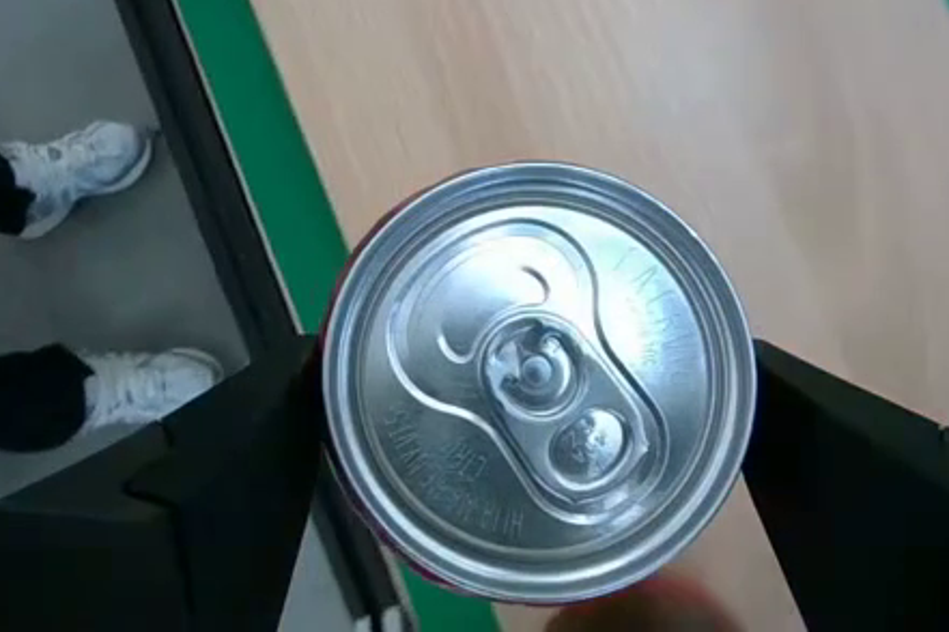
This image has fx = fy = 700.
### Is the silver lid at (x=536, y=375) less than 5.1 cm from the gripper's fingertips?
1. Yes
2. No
1

